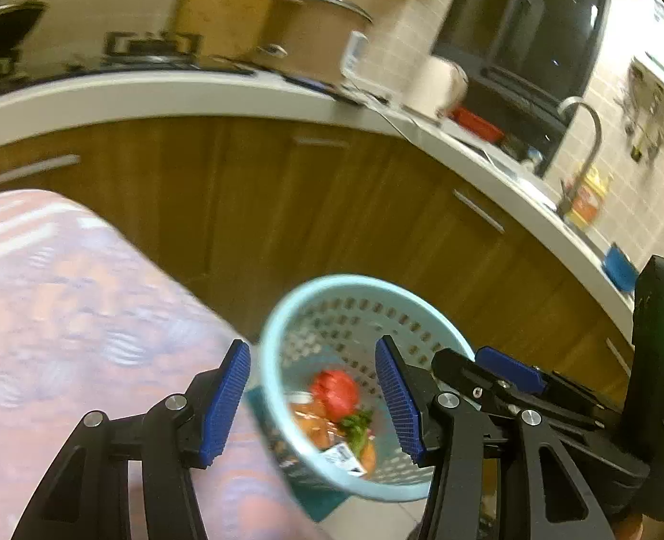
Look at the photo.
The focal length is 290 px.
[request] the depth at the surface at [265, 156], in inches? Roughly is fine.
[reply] ~19 inches
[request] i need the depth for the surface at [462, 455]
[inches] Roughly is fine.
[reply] ~2 inches
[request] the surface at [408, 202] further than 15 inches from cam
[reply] Yes
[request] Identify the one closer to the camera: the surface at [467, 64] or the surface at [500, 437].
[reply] The surface at [500, 437]
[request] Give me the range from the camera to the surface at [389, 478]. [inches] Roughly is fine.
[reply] ~12 inches
